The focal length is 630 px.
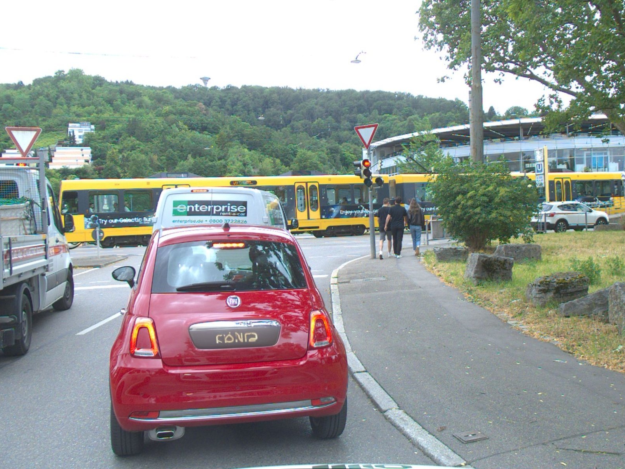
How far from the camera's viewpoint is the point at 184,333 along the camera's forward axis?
4006 millimetres

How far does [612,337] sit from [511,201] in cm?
1127

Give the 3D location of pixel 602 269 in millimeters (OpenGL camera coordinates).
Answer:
(5845, -672, -12565)

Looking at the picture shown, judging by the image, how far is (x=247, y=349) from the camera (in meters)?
4.03

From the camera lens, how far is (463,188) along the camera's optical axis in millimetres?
18120

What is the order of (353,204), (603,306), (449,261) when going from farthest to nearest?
1. (353,204)
2. (449,261)
3. (603,306)

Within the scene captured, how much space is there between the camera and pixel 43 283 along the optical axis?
354 inches

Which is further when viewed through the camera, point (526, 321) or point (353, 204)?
point (353, 204)

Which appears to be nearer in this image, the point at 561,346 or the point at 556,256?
the point at 561,346

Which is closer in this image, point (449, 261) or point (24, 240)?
point (24, 240)

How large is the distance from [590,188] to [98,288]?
123 ft

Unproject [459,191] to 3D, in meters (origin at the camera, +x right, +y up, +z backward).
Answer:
(4.29, 1.20, -18.26)

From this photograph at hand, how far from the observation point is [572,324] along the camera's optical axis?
760 centimetres

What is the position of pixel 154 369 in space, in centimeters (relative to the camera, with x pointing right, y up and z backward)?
(-96, -78, -388)

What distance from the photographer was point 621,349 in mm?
6319

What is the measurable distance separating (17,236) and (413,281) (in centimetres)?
747

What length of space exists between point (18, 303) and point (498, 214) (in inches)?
522

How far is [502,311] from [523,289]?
3.97 ft

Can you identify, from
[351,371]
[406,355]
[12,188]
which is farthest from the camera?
[12,188]

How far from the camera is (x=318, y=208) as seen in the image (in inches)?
1415

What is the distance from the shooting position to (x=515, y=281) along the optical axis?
10.8 meters

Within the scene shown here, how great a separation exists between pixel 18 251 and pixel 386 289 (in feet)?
22.1

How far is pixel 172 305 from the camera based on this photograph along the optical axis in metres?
4.14
